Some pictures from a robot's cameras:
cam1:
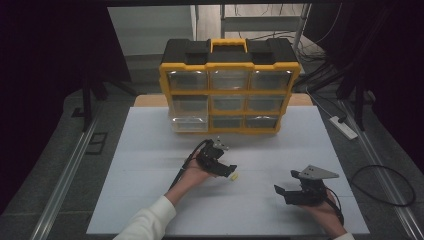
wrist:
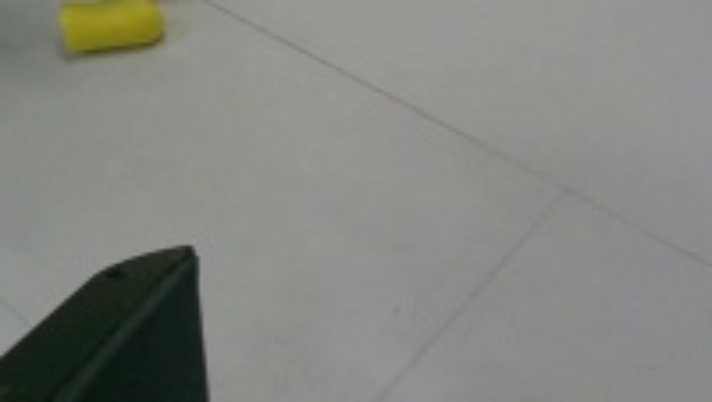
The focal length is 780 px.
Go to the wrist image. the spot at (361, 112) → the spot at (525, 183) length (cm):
4
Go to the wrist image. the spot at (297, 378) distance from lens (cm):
15
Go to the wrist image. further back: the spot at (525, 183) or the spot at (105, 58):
spot at (105, 58)
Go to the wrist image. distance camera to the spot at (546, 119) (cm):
18
